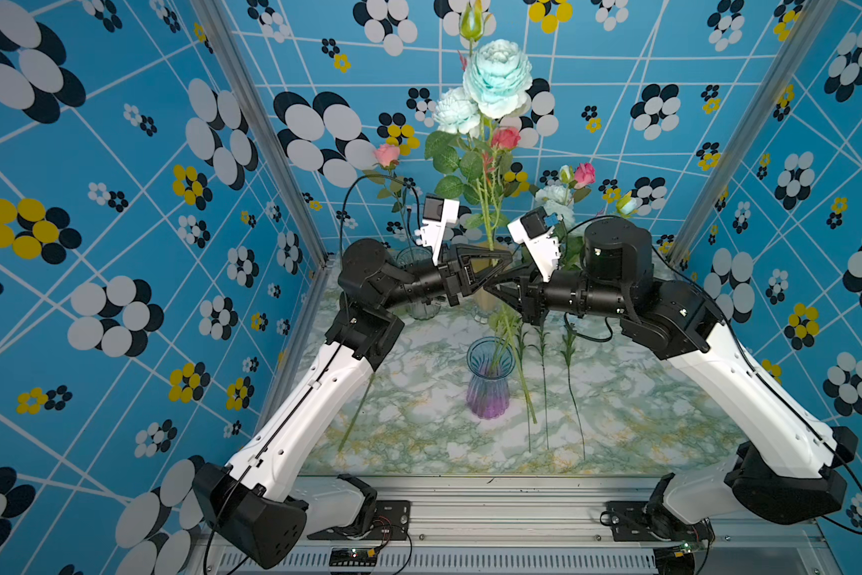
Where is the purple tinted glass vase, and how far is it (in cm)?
(488, 396), 91.0 cm
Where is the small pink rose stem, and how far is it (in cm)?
(585, 174), 78.8 cm
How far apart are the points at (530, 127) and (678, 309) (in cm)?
69.3
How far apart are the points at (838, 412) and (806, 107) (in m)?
0.619
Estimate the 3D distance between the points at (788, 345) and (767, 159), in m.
0.440
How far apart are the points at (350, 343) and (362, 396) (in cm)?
50.3
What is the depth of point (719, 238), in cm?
104.6
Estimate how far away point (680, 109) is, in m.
0.894
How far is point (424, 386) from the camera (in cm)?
94.3
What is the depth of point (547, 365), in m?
0.976
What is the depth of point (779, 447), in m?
0.399
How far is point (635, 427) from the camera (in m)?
0.875
